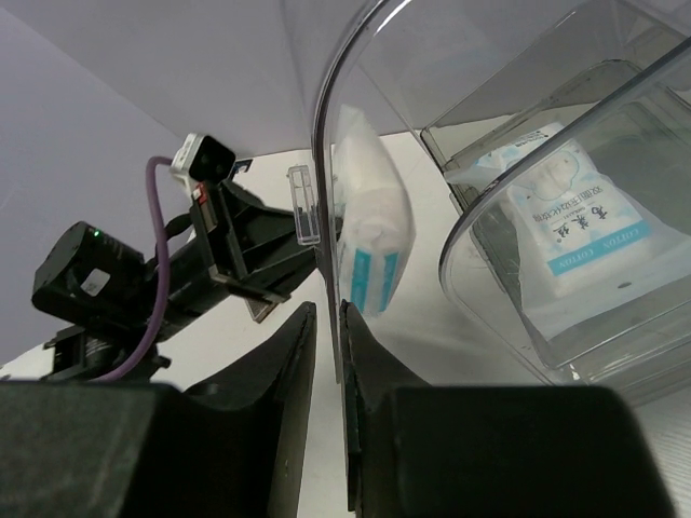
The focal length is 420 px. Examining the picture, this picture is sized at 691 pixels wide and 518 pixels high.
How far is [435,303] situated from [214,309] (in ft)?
1.417

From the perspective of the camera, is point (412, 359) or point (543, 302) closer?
point (543, 302)

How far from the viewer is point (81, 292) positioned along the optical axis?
30.8 cm

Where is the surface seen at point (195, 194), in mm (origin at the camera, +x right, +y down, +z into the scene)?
(-117, -55, 330)

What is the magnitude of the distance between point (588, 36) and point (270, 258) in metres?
0.309

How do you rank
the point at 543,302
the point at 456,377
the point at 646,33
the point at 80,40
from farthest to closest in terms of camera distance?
the point at 80,40 > the point at 456,377 > the point at 646,33 > the point at 543,302

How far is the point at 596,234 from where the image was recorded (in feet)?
0.848

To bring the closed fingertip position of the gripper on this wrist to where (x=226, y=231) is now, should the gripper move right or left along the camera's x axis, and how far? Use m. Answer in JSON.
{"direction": "left", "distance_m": 0.085}

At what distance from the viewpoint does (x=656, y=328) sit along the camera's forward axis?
0.228 m

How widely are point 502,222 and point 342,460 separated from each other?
0.324 m

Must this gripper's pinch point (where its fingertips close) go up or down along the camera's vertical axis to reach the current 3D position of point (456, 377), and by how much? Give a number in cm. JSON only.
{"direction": "down", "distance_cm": 9.9}

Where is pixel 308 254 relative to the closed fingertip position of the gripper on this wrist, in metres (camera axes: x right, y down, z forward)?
(-0.021, -0.025, 0.160)

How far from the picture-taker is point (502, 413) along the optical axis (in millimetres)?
32

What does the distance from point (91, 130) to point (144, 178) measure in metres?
0.131

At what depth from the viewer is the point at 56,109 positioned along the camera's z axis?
30.53 inches

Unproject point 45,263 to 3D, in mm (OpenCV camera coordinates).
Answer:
(-228, -1, 317)

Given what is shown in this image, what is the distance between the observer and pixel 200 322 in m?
0.763

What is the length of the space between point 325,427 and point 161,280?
10.96 inches

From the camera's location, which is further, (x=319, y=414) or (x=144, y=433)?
(x=319, y=414)

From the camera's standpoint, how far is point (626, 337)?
23.1 centimetres

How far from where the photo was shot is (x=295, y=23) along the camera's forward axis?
0.530m

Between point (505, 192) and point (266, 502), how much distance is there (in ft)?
0.914

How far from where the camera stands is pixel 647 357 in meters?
0.254

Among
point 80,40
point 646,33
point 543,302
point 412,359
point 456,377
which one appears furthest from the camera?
point 80,40

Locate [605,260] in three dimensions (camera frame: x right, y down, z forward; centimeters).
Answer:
(15.7, -0.3, 25.3)

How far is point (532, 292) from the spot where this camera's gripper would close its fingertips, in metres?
0.171

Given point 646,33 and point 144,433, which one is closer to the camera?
point 144,433
